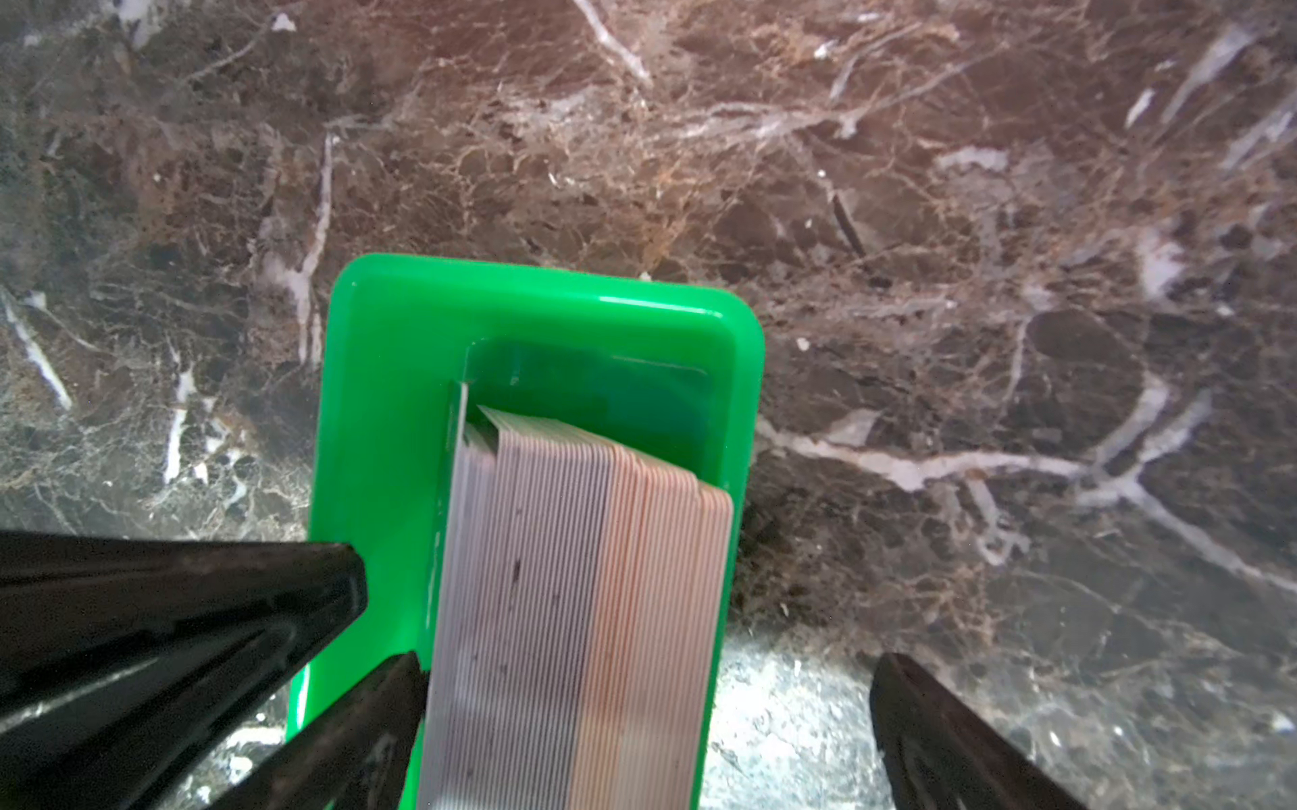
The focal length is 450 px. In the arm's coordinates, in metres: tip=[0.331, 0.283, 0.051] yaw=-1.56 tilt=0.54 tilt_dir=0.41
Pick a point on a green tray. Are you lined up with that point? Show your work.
Green tray: at (535, 288)
Where the gripper would land: (639, 680)
Gap right in the image ≈ -0.019 m
Gap up in the image ≈ 0.075 m
Image right, in the arm's axes = (cos(yaw), sin(yaw)) = (cos(-1.56), sin(-1.56)) = (0.011, -1.000)
Image up, in the arm's axes = (-sin(yaw), cos(yaw)) = (1.000, 0.011)
Move = gap right × image right + gap up × image up = -0.019 × (0.011, -1.000) + 0.075 × (1.000, 0.011) = (0.075, 0.020) m
Target = tip + move = (0.331, 0.283) + (0.075, 0.020) = (0.406, 0.303) m
Distance to move = √(0.075² + 0.020²) = 0.078 m
Lined up (within 0.02 m)? 0.078 ≥ 0.02, so no
